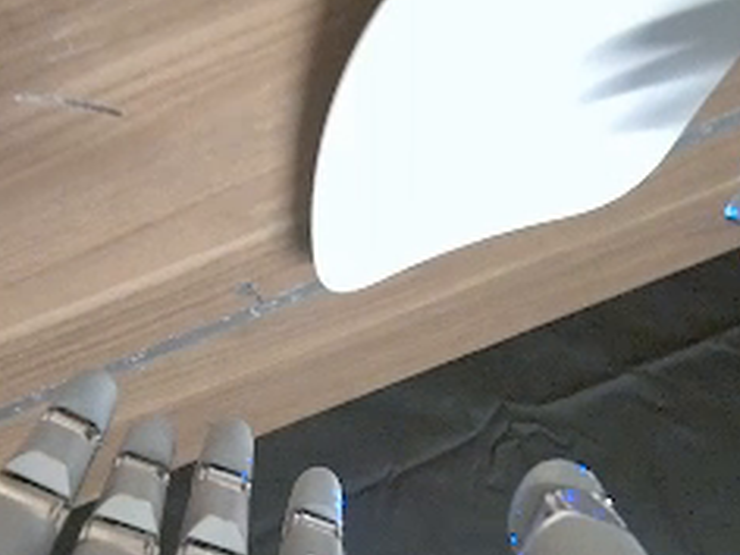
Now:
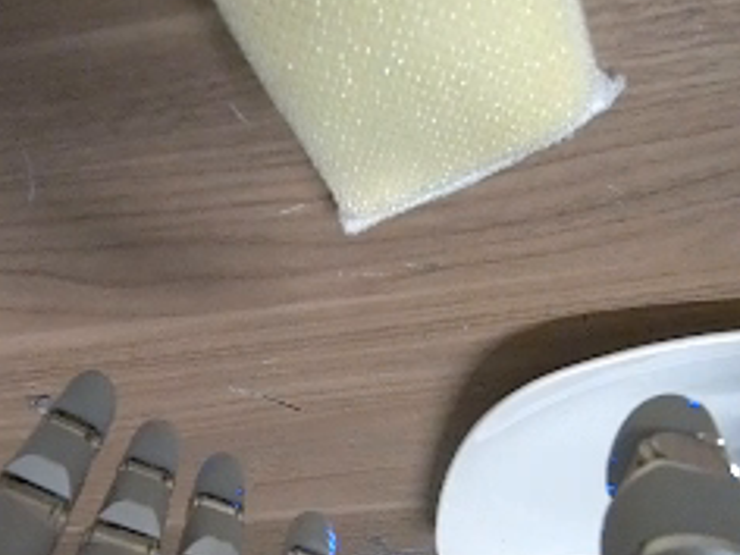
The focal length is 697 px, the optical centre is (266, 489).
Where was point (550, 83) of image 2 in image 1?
out of view
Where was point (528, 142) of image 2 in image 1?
out of view
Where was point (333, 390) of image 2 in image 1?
[157, 68]
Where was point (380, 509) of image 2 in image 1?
[245, 245]
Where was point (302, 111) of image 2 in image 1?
out of view
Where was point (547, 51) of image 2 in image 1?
out of view
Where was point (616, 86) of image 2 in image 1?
out of view
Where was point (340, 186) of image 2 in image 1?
out of view
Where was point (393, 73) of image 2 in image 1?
out of view
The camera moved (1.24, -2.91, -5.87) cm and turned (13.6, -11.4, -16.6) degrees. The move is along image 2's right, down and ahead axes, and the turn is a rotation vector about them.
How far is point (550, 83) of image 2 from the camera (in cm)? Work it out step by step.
Match in image 1: out of view, so can't triangulate
Estimated depth ≈ 17.6 cm
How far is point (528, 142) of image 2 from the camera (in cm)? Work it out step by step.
Match in image 1: out of view, so can't triangulate
Estimated depth ≈ 19.2 cm
